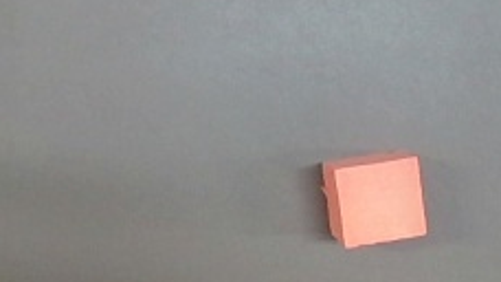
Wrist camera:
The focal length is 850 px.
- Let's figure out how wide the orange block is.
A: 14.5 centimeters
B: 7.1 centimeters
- B: 7.1 centimeters
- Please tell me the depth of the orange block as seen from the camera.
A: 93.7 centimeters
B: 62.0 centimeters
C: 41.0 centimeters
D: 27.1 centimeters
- B: 62.0 centimeters
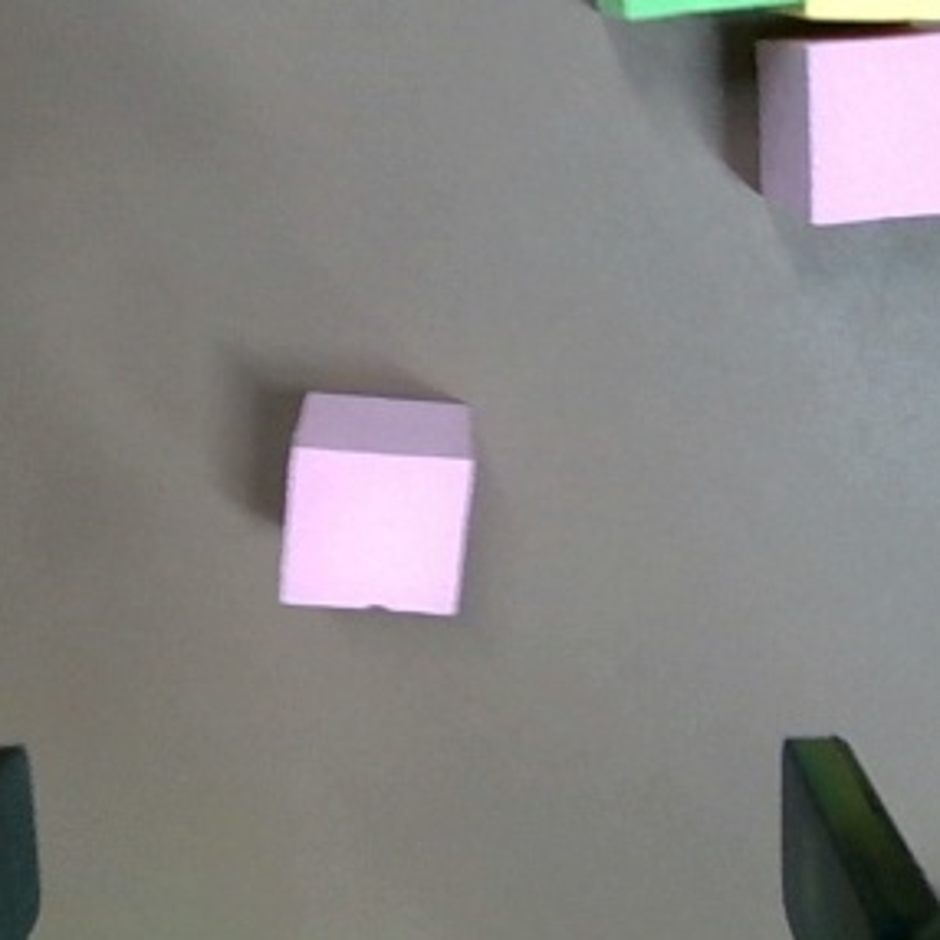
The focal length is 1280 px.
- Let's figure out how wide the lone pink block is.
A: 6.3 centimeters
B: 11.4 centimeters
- A: 6.3 centimeters
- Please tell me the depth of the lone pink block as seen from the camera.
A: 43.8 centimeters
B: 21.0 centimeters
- A: 43.8 centimeters
